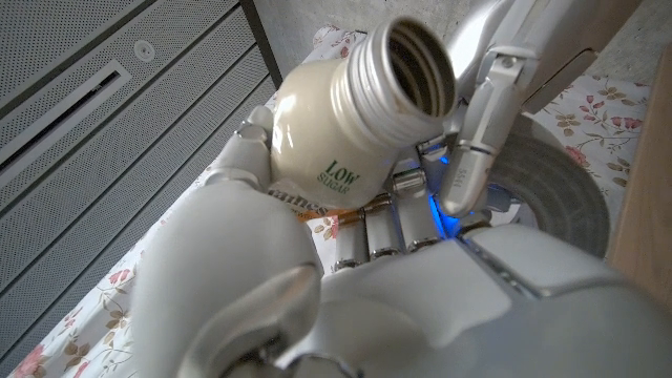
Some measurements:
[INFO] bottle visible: yes
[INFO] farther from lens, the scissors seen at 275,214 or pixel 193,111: no scissors visible
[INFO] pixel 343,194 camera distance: 102 millimeters
